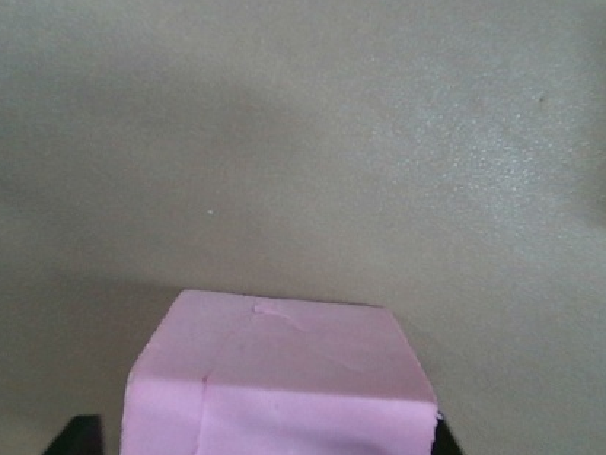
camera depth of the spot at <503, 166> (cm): 16.6
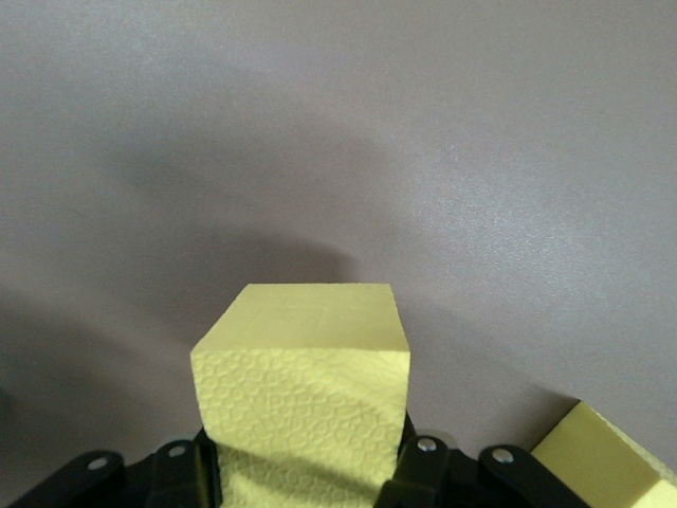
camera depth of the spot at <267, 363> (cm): 11.0
